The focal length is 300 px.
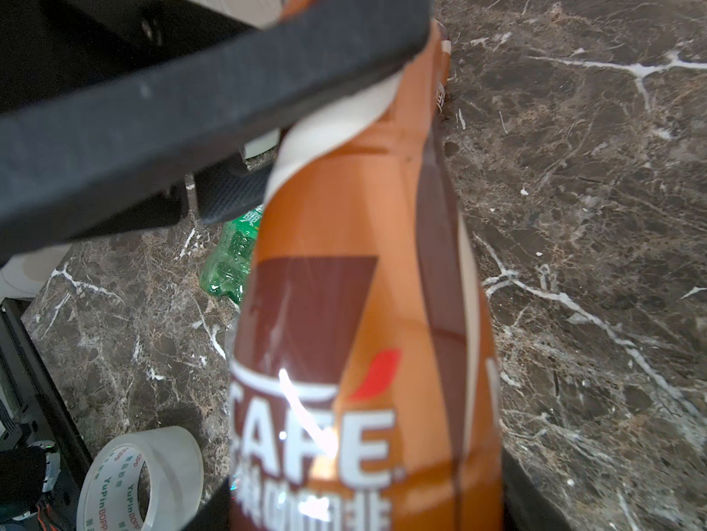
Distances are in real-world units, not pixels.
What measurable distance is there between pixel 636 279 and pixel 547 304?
0.210 feet

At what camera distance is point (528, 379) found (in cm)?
21.7

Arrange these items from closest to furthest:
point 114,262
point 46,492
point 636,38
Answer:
point 636,38, point 46,492, point 114,262

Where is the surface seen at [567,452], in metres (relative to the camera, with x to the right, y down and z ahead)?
(0.150, 0.122, 0.196)

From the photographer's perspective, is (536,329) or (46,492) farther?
(46,492)

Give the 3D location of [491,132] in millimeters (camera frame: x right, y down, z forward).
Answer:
(140, -125, 288)

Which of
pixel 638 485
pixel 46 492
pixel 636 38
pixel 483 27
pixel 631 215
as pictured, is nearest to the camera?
pixel 638 485

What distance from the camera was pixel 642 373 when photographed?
0.629 feet

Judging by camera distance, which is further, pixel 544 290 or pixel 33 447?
pixel 33 447

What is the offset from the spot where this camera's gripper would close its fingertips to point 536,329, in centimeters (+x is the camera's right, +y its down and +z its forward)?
(13.9, -0.2, 13.0)

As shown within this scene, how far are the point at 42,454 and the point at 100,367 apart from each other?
0.091m

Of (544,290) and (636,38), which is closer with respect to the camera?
(544,290)

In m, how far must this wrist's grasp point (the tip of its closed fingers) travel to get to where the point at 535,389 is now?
0.181

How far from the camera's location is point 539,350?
0.220 meters

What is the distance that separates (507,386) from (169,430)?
322 mm

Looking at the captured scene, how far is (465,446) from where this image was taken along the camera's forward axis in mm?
49

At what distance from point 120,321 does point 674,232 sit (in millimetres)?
590

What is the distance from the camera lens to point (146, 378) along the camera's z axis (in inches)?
14.46

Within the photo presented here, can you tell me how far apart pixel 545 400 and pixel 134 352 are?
44.4 cm

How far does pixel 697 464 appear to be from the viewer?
0.169 m

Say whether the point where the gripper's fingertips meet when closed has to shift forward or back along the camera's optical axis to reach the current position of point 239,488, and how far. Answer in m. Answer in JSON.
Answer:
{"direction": "back", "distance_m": 0.039}

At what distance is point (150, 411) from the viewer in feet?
1.150

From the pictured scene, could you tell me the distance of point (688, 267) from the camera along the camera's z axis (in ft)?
0.646

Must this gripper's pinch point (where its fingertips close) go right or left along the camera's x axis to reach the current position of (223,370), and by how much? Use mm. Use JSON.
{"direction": "left", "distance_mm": 143}

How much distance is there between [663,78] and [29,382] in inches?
31.41

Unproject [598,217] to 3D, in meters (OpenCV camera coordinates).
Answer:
(0.203, -0.037, 0.229)

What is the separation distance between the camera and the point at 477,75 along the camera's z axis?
313 mm
